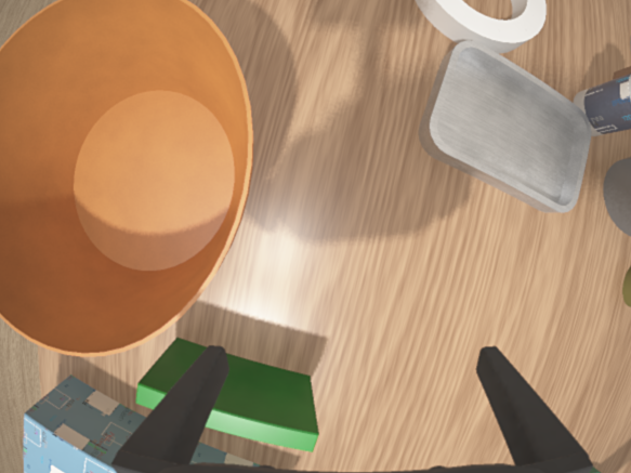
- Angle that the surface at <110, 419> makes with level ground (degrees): 90 degrees
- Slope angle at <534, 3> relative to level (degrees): 0 degrees
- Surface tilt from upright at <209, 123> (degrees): 90 degrees
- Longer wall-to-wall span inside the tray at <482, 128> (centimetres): 13 centimetres
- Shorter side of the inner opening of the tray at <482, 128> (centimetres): 8 centimetres
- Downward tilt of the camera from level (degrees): 85 degrees
